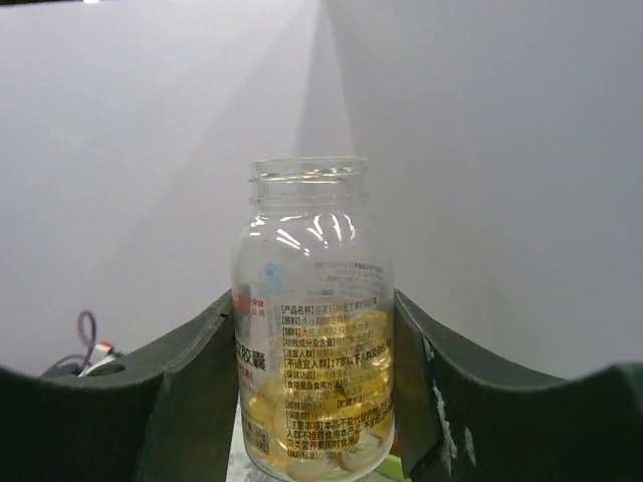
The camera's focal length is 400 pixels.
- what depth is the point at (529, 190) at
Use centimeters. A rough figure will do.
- Roughly 68 cm.
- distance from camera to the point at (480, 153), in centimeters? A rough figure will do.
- Its depth is about 74 cm.
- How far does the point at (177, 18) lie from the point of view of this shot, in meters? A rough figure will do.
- 0.65 m or so.
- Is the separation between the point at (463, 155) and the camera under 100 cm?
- yes
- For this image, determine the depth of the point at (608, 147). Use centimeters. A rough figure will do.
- Somewhere near 55 cm.
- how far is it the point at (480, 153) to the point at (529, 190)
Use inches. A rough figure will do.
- I get 5 in.
